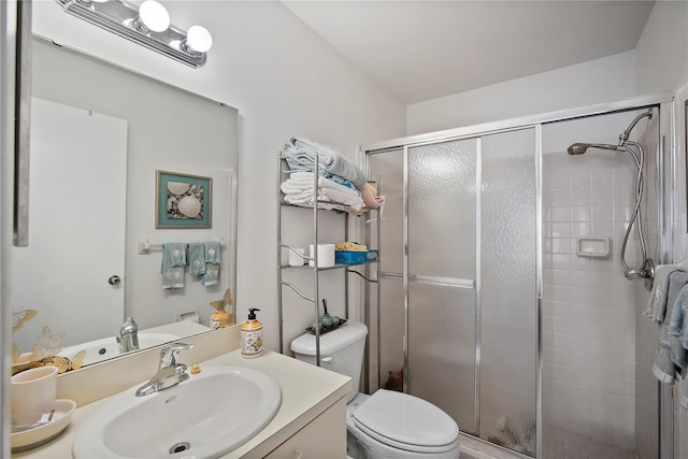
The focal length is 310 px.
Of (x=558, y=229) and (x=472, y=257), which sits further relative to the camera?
(x=558, y=229)

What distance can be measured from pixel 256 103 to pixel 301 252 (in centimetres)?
71

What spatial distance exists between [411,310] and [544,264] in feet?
3.30

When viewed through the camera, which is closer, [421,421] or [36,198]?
[36,198]

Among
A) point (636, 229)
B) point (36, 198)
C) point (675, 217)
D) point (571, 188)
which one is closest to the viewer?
point (36, 198)

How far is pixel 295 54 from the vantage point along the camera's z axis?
159 cm

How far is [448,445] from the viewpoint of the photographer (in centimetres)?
122

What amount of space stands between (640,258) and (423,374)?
1377 millimetres

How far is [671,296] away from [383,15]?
167cm

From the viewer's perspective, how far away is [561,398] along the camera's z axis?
2080 mm

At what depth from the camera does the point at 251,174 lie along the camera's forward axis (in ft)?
4.41

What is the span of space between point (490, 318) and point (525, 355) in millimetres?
233

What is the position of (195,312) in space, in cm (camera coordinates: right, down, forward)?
(-54, 30, 113)

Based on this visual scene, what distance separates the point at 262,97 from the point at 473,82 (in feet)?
5.40

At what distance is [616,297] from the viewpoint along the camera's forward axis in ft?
6.28

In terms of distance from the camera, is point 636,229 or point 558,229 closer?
point 636,229

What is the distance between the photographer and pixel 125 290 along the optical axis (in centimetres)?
95

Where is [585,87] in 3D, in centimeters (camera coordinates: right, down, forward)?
(158, -93, 202)

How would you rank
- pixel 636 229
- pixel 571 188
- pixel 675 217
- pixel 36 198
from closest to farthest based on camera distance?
pixel 36 198 → pixel 675 217 → pixel 636 229 → pixel 571 188

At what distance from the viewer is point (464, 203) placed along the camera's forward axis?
1.77m

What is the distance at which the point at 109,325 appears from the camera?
0.92 meters

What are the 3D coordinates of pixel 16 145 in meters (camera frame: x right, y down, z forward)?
(-0.32, -0.08, 0.31)

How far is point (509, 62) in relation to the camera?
201cm
